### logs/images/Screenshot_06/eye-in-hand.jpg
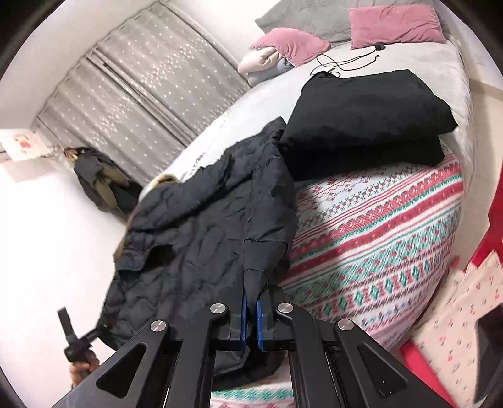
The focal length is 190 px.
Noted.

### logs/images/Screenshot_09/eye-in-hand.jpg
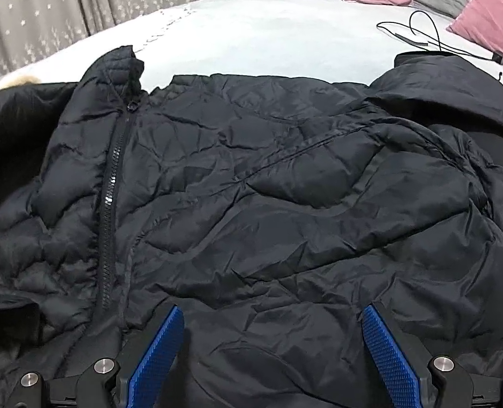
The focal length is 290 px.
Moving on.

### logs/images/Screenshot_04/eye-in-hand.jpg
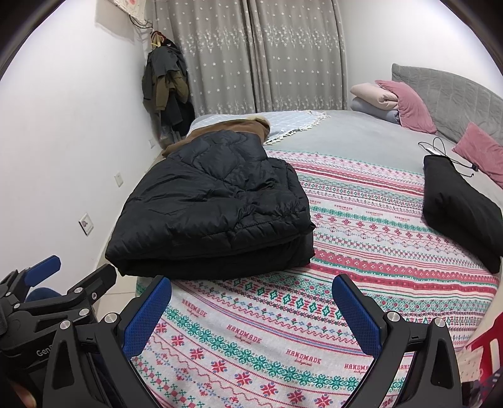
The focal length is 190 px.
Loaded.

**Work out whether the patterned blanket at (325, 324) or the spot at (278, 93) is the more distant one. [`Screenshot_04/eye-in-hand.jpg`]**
the spot at (278, 93)

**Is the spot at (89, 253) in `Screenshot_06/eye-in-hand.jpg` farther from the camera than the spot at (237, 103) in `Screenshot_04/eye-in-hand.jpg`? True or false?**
false

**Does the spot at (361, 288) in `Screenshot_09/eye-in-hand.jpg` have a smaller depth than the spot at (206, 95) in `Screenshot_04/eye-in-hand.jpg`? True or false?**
true

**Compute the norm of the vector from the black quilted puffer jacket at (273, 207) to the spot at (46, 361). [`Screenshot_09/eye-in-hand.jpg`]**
0.183 m

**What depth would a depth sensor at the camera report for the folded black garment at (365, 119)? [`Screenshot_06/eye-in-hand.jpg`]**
0.213 m

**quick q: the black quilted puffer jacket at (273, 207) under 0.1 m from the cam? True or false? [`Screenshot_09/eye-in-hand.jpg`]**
false

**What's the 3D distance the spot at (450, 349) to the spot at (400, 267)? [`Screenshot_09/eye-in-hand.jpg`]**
0.050 m

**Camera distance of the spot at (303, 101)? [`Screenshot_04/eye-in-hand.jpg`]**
2.186 m

